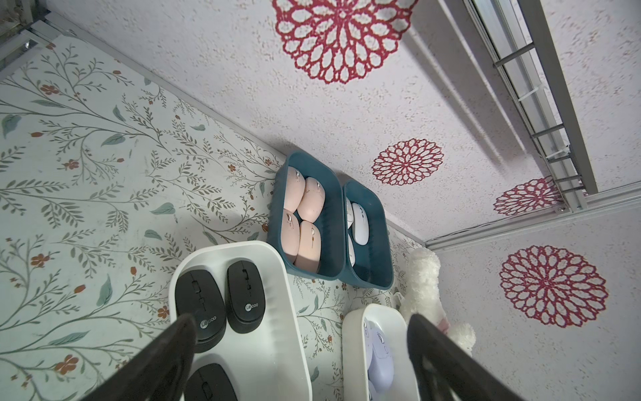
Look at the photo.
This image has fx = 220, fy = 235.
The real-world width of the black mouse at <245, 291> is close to 5.7 cm.
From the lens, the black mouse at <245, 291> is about 33.9 cm away.
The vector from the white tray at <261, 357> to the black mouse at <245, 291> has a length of 9.8 cm.
